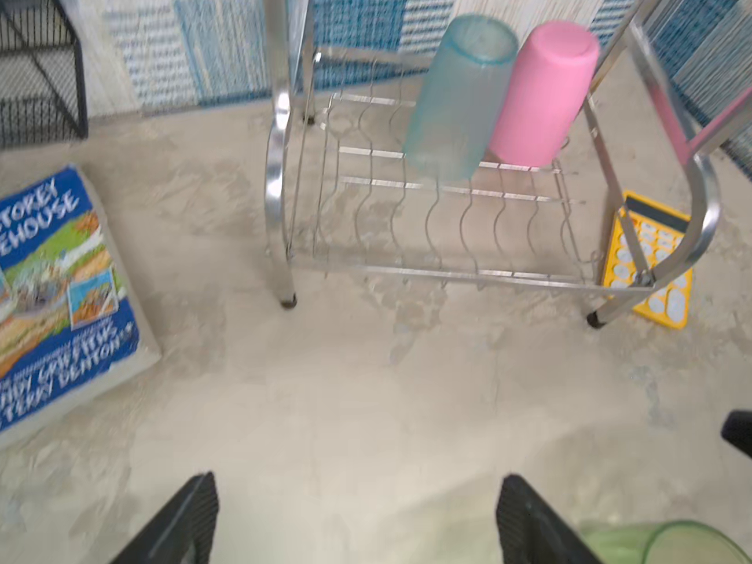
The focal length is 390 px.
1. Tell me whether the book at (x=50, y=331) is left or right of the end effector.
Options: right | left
left
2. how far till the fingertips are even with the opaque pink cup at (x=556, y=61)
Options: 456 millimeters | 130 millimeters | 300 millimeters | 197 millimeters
300 millimeters
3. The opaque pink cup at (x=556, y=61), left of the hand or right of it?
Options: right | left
right
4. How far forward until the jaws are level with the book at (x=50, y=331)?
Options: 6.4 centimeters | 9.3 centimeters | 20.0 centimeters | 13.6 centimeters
20.0 centimeters
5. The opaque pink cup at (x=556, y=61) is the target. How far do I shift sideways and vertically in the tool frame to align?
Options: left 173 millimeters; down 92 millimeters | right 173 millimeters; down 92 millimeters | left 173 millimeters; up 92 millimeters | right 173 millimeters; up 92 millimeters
right 173 millimeters; up 92 millimeters
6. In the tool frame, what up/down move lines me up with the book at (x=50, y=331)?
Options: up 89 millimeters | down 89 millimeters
down 89 millimeters
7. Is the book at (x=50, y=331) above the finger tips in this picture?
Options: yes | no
yes
